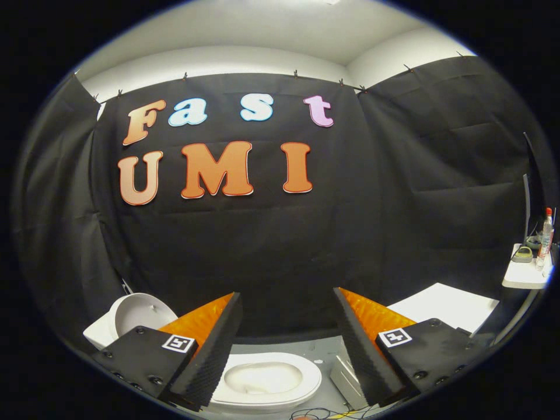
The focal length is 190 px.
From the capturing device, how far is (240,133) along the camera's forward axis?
3.644 feet

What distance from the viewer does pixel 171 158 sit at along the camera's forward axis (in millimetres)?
987

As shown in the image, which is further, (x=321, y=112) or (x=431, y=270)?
(x=321, y=112)

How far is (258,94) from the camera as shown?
1.20 metres

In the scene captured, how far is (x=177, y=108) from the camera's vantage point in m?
1.03

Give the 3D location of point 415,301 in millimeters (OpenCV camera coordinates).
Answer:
(545, 421, 540)

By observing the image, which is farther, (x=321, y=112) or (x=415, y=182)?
(x=321, y=112)

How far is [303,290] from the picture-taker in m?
1.10

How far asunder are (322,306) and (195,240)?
95.9 centimetres

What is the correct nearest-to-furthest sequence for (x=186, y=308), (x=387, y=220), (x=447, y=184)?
(x=447, y=184) < (x=186, y=308) < (x=387, y=220)

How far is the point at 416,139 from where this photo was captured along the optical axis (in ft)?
3.61

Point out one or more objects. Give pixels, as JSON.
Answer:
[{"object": "pale box", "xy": [344, 379]}, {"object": "clear bottle", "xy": [546, 236]}, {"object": "white tabletop", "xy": [449, 309]}, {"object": "small white shelf", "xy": [525, 277]}, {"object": "white toilet", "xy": [265, 380]}]

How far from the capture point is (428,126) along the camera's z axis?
0.97 meters

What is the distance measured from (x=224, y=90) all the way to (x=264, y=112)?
404 millimetres

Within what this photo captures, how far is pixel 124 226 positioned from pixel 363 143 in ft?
6.11

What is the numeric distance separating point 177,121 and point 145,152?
12.61 inches

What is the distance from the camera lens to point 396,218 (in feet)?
3.92

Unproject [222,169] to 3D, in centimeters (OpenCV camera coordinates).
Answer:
(-33.1, -26.9, 104.6)
